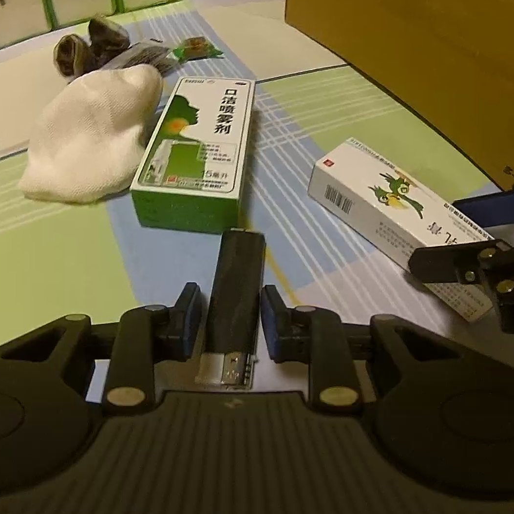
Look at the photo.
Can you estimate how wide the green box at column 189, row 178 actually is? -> 5.5 cm
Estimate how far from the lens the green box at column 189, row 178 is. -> 18.3 cm
